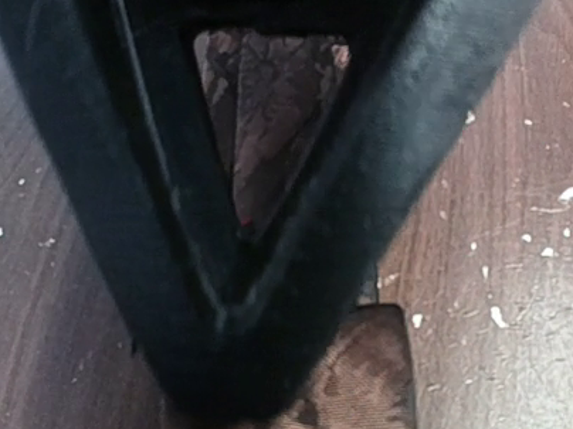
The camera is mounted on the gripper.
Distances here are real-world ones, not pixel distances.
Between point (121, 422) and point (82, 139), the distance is 9 centimeters.
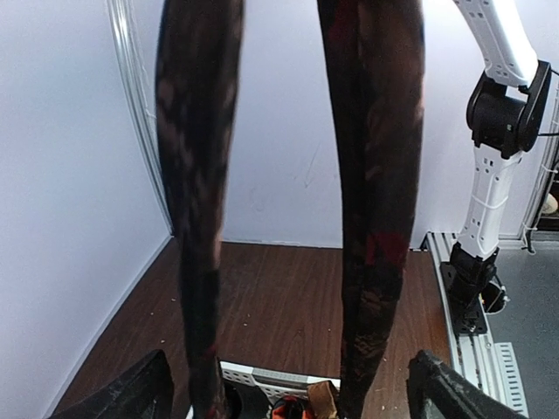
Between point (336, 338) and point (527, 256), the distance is 55 centimeters.
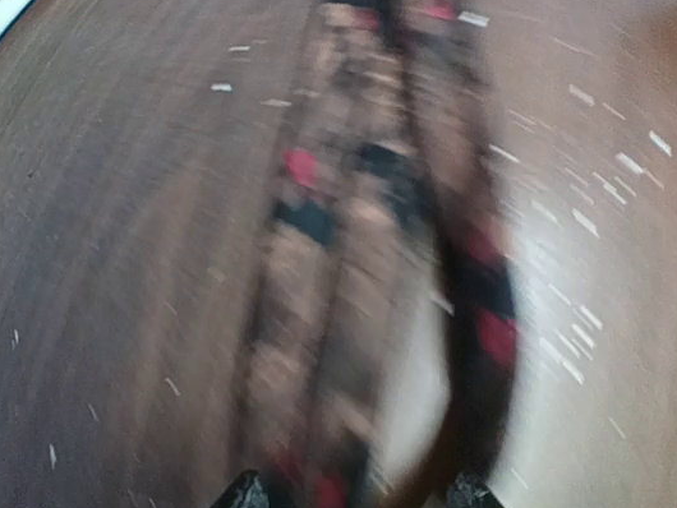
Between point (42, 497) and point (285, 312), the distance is 12 centimeters.
